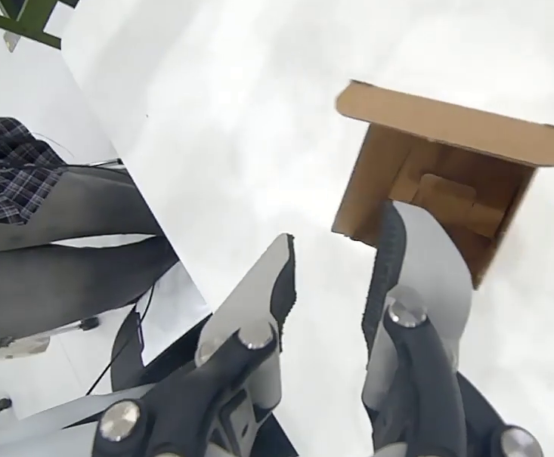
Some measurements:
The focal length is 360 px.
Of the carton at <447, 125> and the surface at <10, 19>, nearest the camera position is the carton at <447, 125>.
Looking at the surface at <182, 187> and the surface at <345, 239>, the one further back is the surface at <182, 187>.
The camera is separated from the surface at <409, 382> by 0.070m.
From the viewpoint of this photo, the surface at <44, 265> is 0.646m away.
